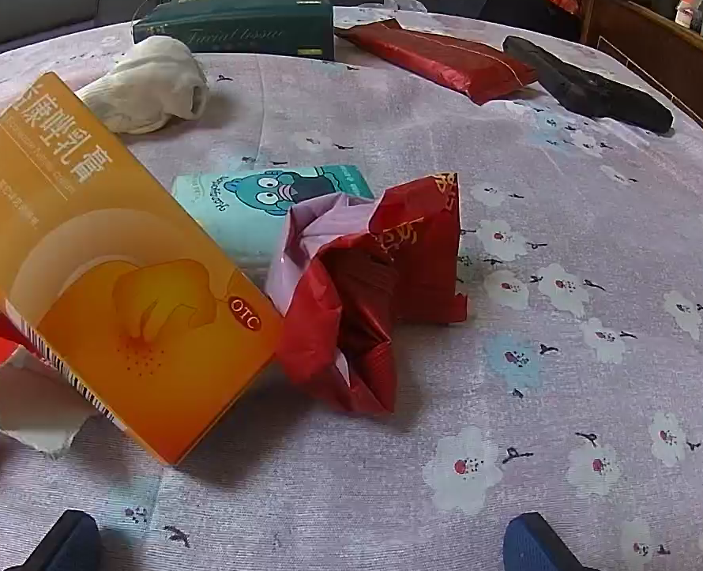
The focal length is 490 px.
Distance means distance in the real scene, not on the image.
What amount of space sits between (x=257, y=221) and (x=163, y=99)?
13.4 cm

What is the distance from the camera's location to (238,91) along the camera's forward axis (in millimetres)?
287

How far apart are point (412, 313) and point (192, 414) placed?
0.078m

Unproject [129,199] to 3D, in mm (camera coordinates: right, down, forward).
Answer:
(-52, -22, 106)

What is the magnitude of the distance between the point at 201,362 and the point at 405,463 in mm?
59

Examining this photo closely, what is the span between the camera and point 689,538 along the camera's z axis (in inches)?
4.14

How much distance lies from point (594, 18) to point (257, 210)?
115.3 centimetres

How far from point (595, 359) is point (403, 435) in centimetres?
7.8

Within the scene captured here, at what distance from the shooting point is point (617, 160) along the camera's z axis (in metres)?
0.278

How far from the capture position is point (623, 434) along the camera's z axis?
131 mm

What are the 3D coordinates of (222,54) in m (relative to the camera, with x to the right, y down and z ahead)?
(-0.082, -0.162, 0.298)

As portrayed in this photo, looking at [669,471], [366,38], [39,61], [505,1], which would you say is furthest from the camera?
[505,1]

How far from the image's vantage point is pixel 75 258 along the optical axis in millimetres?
98

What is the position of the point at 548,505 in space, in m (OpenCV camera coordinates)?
(0.055, 0.056, 0.113)

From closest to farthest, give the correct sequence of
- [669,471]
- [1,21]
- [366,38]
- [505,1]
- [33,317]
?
1. [33,317]
2. [669,471]
3. [366,38]
4. [505,1]
5. [1,21]

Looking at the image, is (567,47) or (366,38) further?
(567,47)

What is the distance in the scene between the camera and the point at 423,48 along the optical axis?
0.356 metres

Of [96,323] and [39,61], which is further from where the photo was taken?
[39,61]

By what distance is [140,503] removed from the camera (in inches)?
4.16

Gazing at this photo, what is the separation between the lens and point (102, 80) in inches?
8.73

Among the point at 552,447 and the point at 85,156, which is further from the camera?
the point at 552,447

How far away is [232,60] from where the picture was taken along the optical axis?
29.6 cm

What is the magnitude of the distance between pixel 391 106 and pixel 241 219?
0.166m
